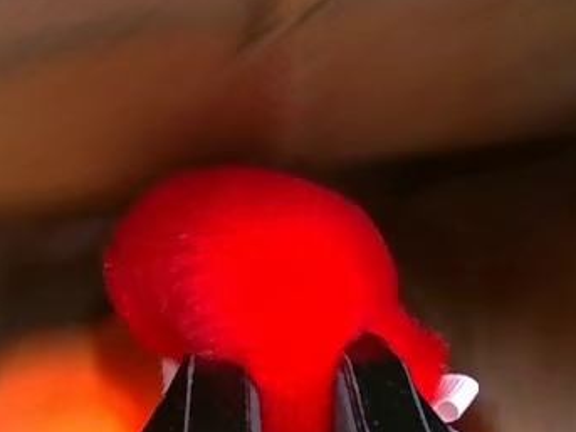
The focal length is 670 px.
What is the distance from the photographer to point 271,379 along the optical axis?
0.08 meters

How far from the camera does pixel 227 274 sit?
0.289 ft

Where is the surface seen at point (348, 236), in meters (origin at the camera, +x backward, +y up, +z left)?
(-0.098, -0.003, -0.009)

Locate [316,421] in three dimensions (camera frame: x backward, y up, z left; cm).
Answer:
(-7.8, -2.4, -0.3)

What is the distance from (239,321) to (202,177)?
0.098ft

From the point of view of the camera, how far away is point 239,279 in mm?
87

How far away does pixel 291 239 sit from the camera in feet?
0.31

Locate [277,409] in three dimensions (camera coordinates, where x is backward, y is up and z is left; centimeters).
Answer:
(-7.7, -2.3, 0.1)

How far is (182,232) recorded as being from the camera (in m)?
0.10

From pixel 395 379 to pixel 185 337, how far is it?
2.6cm

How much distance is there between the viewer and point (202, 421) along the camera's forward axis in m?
0.07

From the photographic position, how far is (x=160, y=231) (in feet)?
0.32

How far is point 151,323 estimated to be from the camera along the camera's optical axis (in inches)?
3.56

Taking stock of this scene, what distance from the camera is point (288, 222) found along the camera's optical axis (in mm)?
96

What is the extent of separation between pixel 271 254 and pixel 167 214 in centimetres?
1.8
